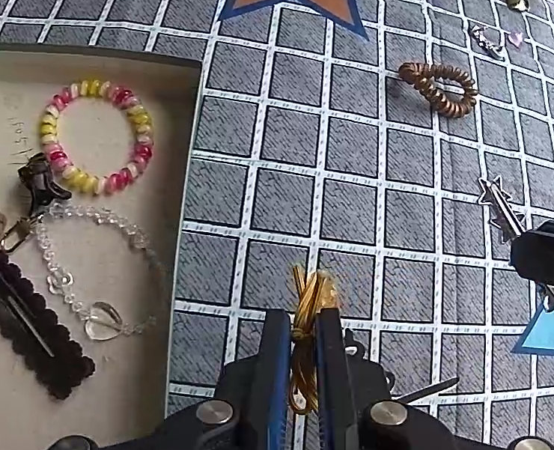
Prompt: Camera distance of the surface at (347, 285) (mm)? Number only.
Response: 255

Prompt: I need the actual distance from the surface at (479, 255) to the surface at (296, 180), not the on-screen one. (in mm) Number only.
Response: 128

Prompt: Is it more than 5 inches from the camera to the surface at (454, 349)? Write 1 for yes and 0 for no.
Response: 1

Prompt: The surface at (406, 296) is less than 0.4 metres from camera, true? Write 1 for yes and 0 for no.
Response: 1

